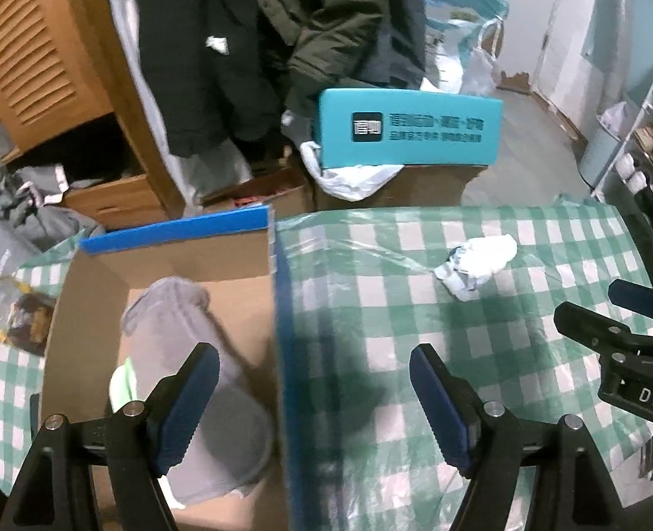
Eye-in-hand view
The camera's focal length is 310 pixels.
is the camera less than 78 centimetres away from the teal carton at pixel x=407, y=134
Yes.

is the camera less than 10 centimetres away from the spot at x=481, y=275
No.

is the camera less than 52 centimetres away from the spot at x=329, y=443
Yes.

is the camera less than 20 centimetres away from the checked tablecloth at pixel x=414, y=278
No.

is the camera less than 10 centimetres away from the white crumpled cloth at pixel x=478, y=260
No.

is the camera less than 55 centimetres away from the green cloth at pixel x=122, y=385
Yes.

